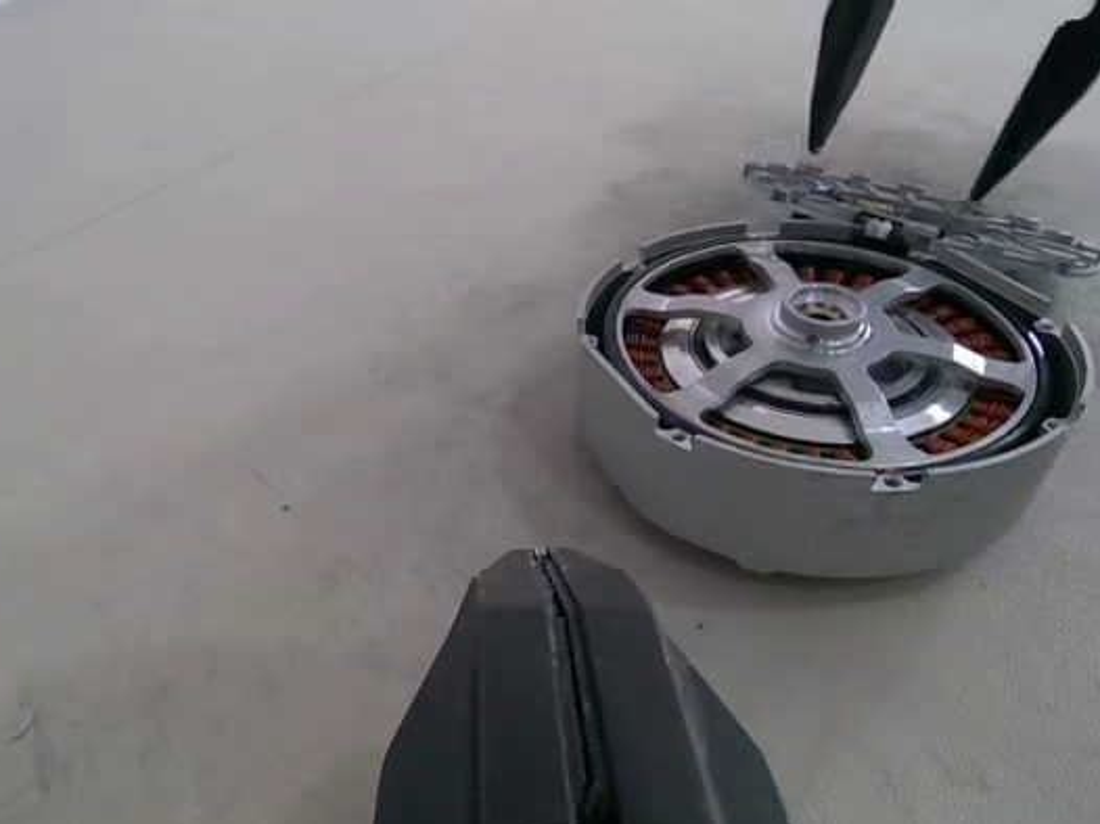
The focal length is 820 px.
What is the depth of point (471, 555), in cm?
15.5
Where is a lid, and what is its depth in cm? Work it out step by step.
Pixel: (1009, 241)
Edge pixels: (744, 168), (1099, 266)
Size in pixels = sqrt((1099 - 744)^2 + (266 - 168)^2) = 368 px
True size ≈ 9.3 cm
Distance from the camera = focal length * true size / size in pixels = 820 * 9.3 / 368 = 20.7 cm
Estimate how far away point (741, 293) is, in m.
0.178
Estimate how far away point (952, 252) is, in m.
0.179
